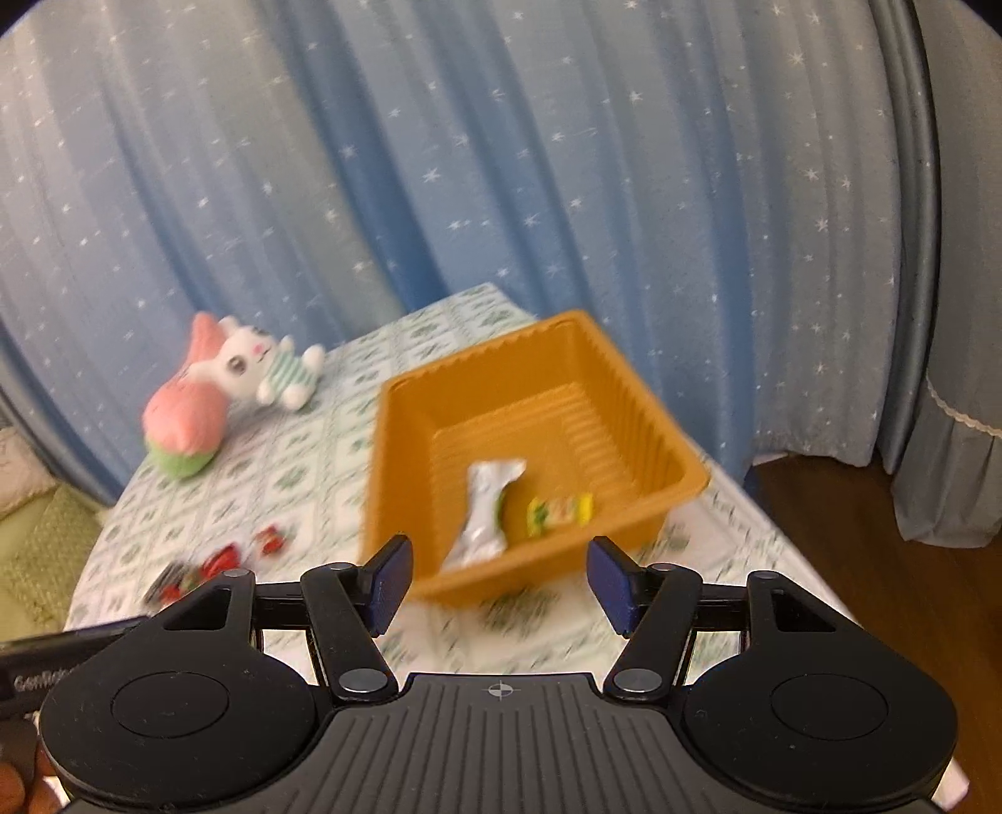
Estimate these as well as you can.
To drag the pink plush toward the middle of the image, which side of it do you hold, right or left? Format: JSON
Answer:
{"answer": "right"}
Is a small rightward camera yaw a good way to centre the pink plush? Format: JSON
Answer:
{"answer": "no"}
